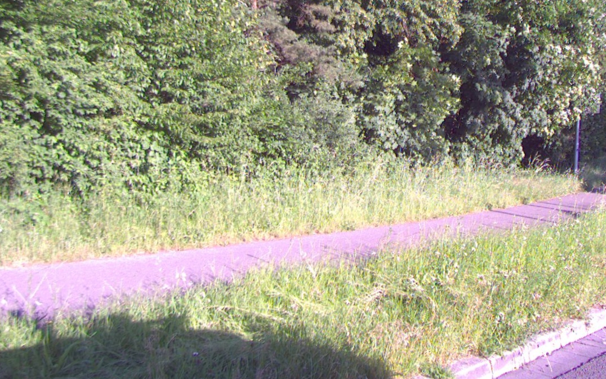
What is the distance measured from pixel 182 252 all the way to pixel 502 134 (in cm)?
1406

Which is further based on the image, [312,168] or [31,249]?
[312,168]

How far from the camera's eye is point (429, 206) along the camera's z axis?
11.3 m

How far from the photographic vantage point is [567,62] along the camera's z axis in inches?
648

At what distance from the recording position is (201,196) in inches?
356

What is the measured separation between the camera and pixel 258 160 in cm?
1056

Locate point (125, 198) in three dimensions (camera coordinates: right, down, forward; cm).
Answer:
(-253, 12, 831)

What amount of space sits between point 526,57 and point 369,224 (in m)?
9.93

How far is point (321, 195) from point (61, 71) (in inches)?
179

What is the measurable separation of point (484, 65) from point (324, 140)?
300 inches

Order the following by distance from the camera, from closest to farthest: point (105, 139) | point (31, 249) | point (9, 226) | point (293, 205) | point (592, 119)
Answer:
point (31, 249) → point (9, 226) → point (105, 139) → point (293, 205) → point (592, 119)

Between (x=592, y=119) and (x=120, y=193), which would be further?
(x=592, y=119)

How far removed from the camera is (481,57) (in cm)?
1586

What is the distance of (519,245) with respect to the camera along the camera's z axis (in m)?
6.19

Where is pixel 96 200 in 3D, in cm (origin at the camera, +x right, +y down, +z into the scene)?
(-281, 13, 793)

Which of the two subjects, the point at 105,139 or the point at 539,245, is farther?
the point at 105,139

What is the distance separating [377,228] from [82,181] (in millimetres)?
4530

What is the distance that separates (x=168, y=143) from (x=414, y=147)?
7595 millimetres

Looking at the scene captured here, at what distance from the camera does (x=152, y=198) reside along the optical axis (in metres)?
8.49

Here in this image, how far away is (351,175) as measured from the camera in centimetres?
1205

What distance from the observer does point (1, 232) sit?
7.08 meters

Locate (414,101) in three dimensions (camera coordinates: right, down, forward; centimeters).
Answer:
(304, -230, 1483)

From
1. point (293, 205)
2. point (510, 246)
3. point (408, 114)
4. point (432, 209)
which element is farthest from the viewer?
point (408, 114)
